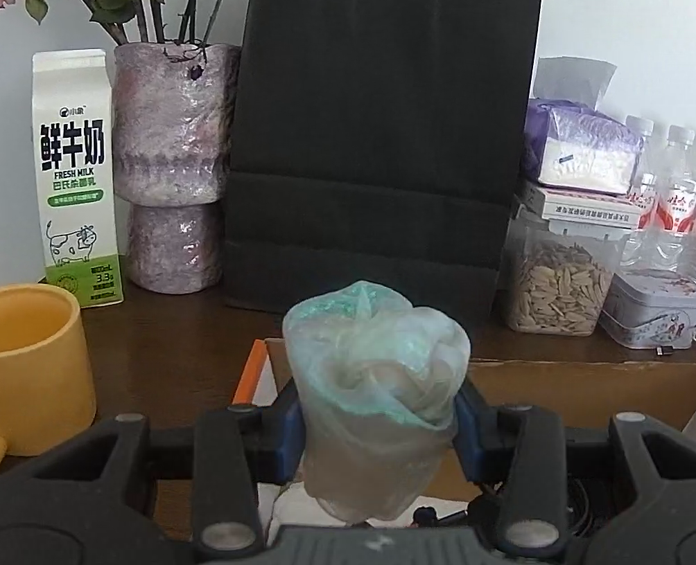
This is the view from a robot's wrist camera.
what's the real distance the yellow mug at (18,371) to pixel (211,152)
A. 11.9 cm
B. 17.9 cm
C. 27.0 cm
C. 27.0 cm
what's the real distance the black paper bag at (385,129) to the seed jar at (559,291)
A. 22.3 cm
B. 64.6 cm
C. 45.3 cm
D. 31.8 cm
A. 22.3 cm
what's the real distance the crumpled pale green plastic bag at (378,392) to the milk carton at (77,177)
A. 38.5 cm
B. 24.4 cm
A. 38.5 cm
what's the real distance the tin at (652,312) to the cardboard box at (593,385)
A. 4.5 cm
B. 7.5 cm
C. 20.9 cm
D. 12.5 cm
C. 20.9 cm
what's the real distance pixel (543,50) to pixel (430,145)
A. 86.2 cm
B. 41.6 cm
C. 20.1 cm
C. 20.1 cm
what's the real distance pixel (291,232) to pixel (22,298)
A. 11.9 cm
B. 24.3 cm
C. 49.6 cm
B. 24.3 cm
